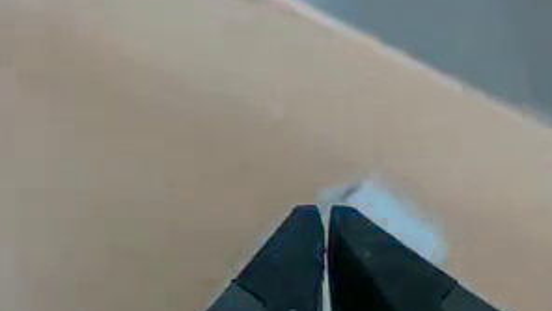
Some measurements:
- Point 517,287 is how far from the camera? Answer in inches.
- It's roughly 6.9 in from the lens.
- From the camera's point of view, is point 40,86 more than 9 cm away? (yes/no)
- Yes
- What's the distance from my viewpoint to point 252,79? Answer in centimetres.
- It's roughly 17.8 cm from the lens.
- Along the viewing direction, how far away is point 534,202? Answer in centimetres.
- About 18.4 cm.
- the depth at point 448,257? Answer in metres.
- The depth is 0.175 m.
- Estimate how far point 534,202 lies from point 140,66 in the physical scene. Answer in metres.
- Estimated: 0.124 m.
